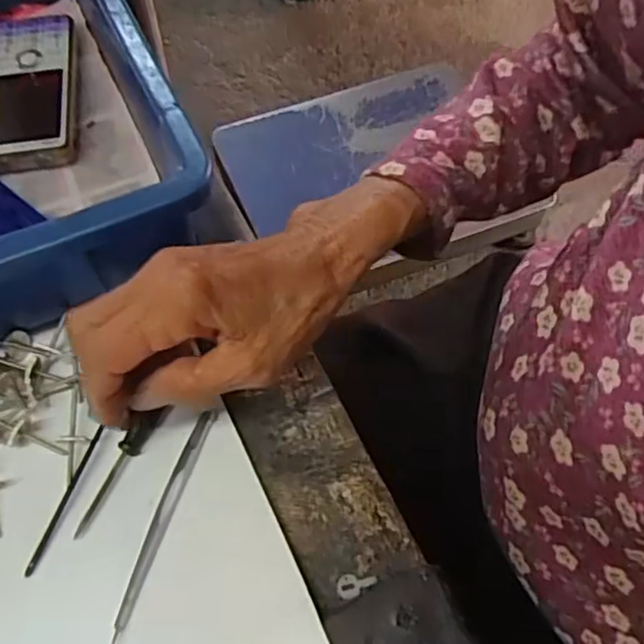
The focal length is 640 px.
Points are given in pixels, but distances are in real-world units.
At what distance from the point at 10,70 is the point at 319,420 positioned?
307 millimetres

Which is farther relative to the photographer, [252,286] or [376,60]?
[376,60]

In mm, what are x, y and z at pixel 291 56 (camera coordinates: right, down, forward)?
(-78, -657, 1607)

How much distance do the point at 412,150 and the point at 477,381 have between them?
155 mm

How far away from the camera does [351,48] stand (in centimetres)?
159.9

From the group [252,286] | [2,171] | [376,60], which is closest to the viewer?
[252,286]

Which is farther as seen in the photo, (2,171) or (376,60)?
(376,60)

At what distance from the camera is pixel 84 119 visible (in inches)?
16.29

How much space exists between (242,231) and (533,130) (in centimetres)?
16.5

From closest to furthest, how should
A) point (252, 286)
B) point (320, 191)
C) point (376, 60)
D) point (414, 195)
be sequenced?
point (252, 286) < point (414, 195) < point (320, 191) < point (376, 60)

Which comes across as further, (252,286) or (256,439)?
(256,439)

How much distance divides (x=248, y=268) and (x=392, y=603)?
0.150m

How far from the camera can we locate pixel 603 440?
24.1 cm

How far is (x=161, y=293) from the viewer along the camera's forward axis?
234 millimetres

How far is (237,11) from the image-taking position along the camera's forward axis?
1715 millimetres

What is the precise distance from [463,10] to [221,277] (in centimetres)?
170.9

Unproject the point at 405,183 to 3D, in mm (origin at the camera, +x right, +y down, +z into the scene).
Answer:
(37, -61, 286)

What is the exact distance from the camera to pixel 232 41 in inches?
64.87

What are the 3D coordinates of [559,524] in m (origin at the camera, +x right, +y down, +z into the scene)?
(0.101, 0.087, 0.270)

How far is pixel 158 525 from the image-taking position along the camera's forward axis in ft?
0.931

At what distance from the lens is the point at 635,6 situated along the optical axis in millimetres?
242

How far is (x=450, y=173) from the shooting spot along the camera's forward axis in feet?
0.956
